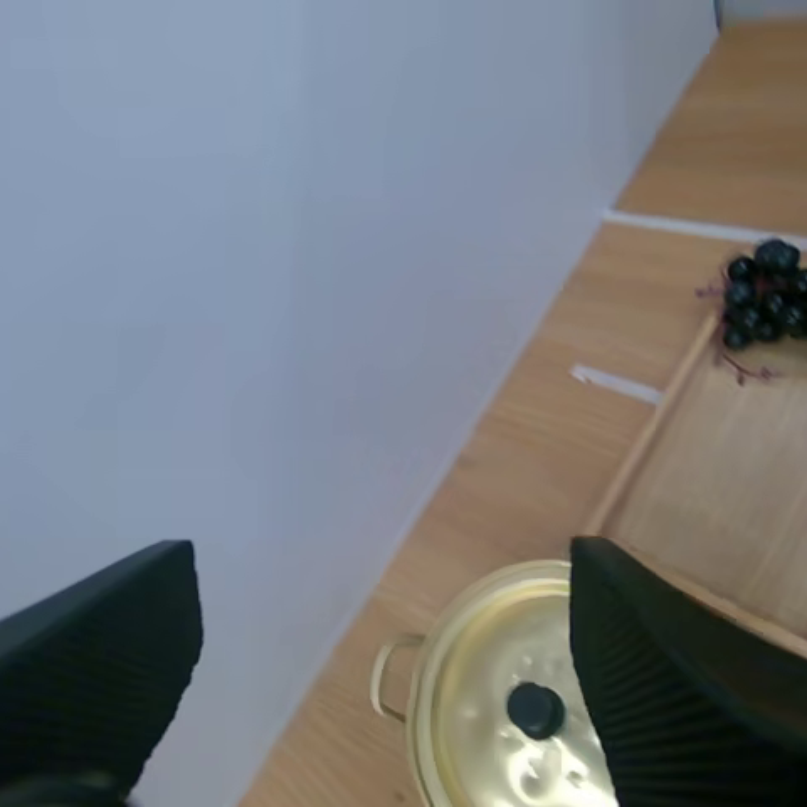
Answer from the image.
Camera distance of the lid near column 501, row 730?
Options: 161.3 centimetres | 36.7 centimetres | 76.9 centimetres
36.7 centimetres
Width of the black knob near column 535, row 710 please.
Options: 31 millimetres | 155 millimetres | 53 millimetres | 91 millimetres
31 millimetres
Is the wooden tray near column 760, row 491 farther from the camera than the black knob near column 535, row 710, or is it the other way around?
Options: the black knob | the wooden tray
the wooden tray
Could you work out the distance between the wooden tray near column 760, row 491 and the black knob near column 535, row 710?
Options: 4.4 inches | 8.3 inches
8.3 inches
